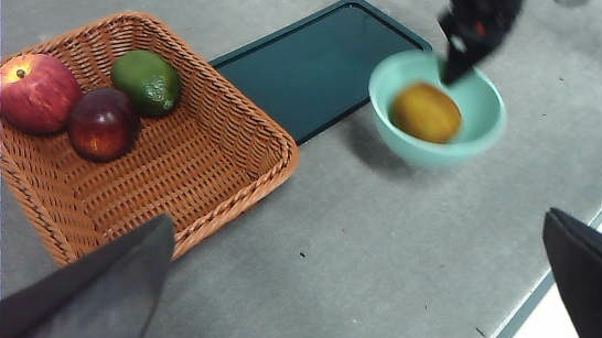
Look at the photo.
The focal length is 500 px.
1. Does the dark red fruit located at (103, 124) appear somewhere other than right of the photo's centre?
(A) no (B) yes
B
2. Once the photo is flipped top to bottom, which side of the frame holds the red apple, left or right?
(A) left (B) right
A
3. In a horizontally flipped copy of this photo, which side would the red apple be on compared with the green fruit located at (147, 82), left or right?
(A) left (B) right
B
